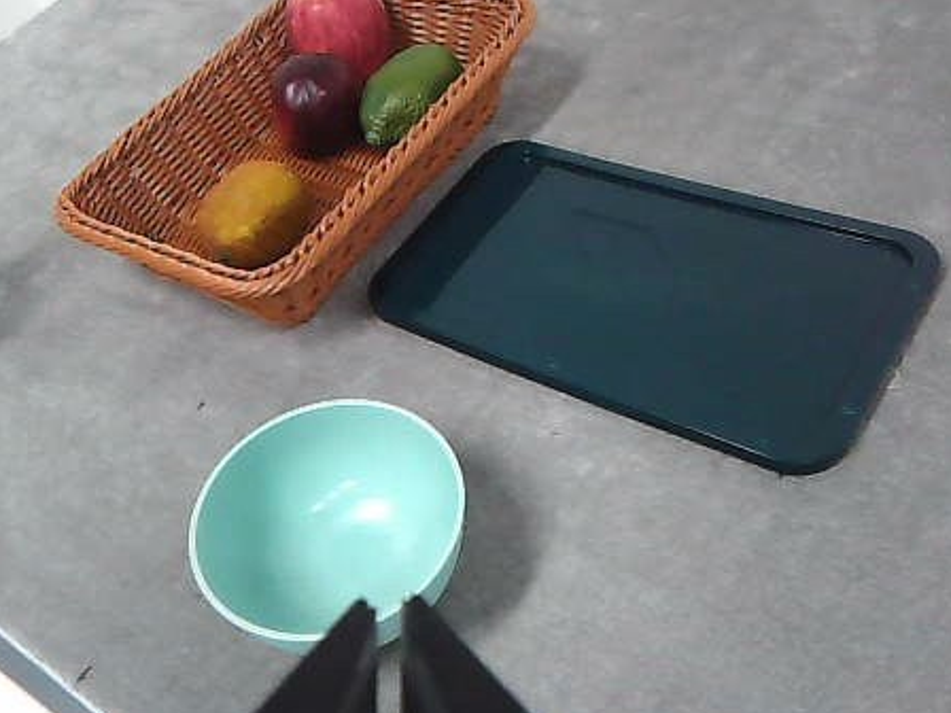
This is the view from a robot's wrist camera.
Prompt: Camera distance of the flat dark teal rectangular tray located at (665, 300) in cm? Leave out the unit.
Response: 50.3

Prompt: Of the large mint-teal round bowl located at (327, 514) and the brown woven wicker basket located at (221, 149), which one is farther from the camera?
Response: brown woven wicker basket

